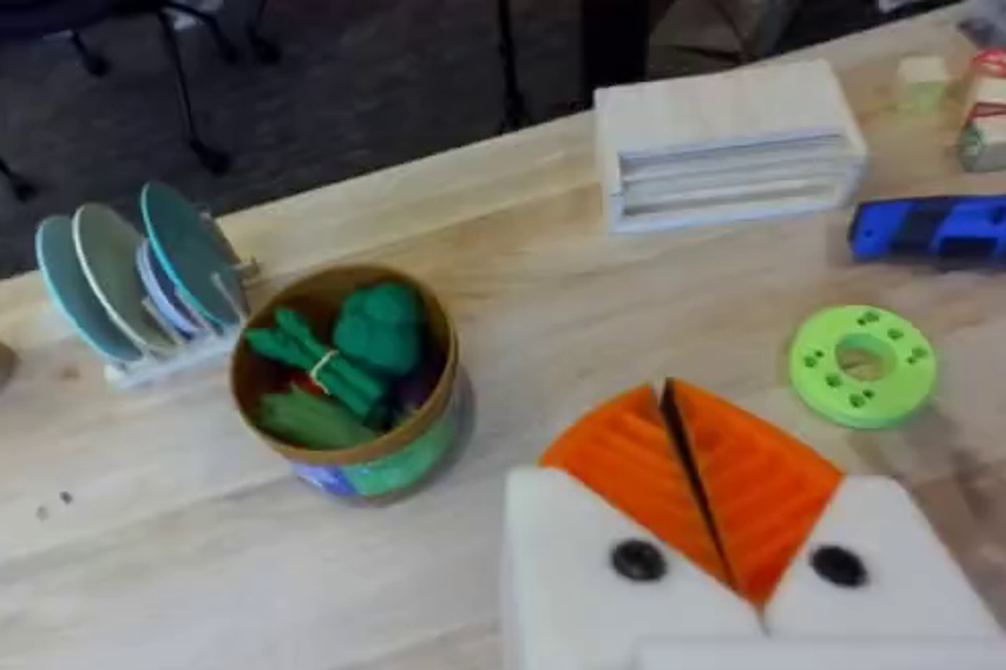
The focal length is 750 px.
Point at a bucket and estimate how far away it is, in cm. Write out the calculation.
Position in the image: (369, 472)
Endpoints: (276, 296), (443, 463)
Apparent span = √((443 − 276)² + (463 − 296)²) = 236 px
Physical span ≈ 15.2 cm
Depth = focal length × physical span / apparent span = 750 × 15.2 / 236 = 48.3 cm
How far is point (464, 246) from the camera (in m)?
0.609
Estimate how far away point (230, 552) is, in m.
0.499
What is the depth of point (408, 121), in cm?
202.7
